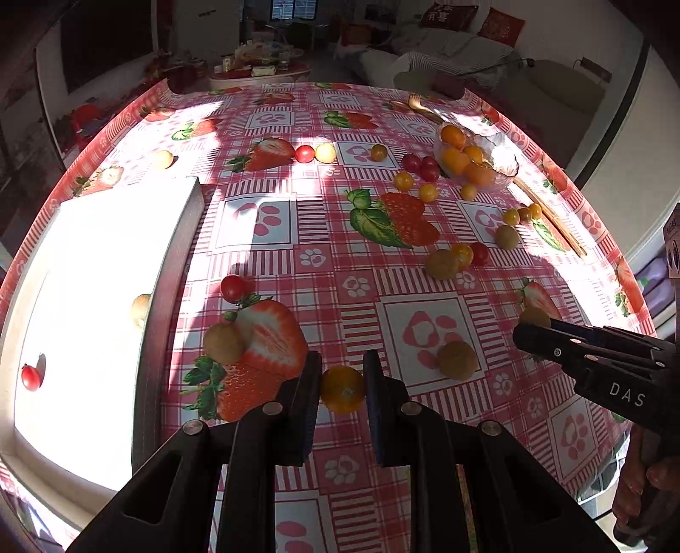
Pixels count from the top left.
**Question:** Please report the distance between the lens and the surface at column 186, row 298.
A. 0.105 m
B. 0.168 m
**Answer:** B.

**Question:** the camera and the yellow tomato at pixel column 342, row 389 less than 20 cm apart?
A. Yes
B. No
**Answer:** A.

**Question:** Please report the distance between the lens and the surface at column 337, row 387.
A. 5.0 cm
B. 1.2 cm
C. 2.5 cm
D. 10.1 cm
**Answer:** D.

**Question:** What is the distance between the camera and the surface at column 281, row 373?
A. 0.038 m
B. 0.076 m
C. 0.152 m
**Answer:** C.

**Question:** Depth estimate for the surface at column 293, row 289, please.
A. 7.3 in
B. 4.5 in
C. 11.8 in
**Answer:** A.

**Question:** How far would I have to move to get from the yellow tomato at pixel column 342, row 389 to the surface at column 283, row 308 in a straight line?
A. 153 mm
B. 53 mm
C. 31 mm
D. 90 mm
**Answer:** D.

